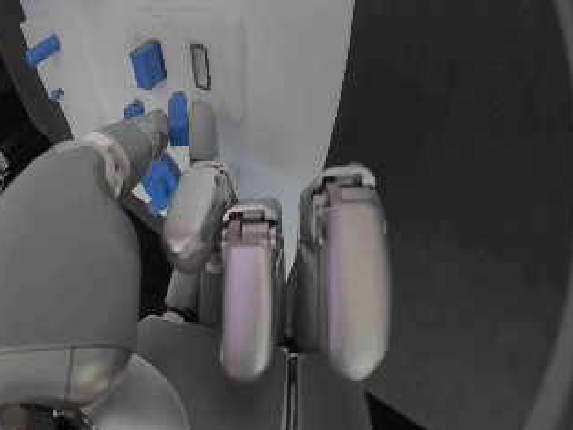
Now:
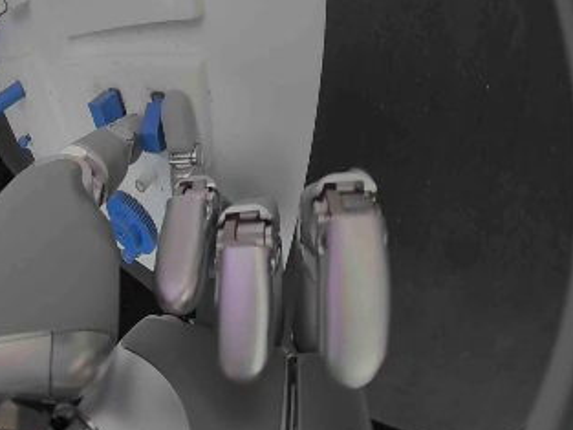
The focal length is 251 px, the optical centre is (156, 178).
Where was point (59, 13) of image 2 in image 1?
out of view
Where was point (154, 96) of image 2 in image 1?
[194, 48]
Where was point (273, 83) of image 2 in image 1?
[306, 44]
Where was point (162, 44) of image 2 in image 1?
[203, 1]
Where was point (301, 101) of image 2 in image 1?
[331, 63]
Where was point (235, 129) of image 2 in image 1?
[268, 85]
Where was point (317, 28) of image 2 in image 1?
out of view
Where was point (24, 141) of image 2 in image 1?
[57, 95]
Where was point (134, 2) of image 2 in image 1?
out of view
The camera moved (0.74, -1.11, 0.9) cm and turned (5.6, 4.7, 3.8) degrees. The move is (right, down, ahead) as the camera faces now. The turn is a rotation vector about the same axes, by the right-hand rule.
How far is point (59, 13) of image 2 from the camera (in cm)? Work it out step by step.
In image 1: out of view, so can't triangulate
Depth ≈ 14.5 cm
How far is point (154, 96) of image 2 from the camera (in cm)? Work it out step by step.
In image 1: (194, 48)
Lens distortion: too large to triangulate
Depth ≈ 13.1 cm
